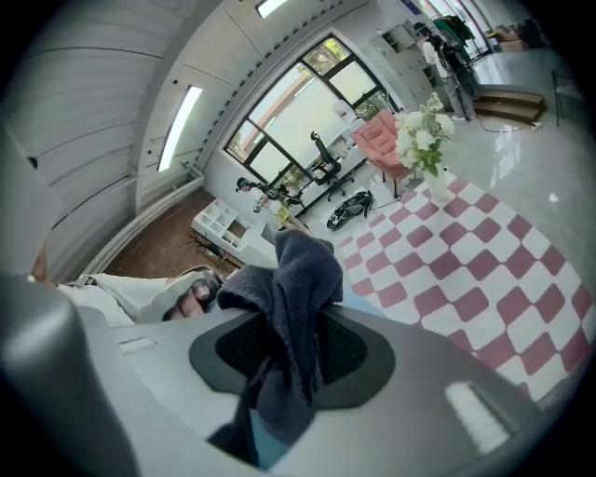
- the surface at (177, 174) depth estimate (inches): 97.3
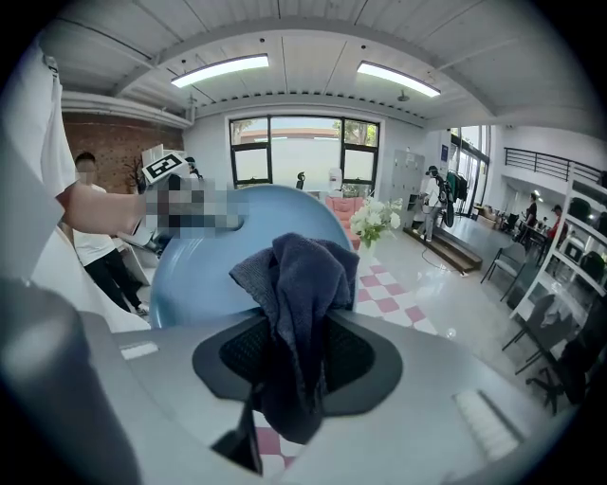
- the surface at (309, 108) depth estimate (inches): 94.2
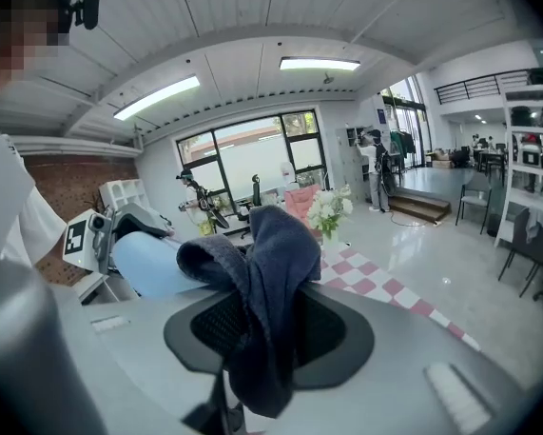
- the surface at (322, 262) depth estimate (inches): 26.3
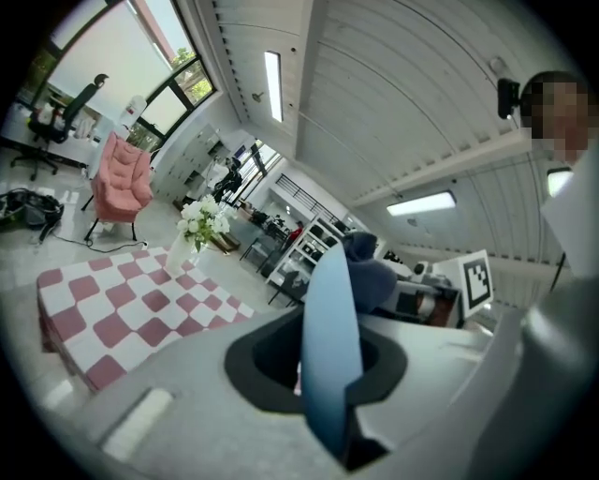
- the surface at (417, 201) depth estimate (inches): 64.6
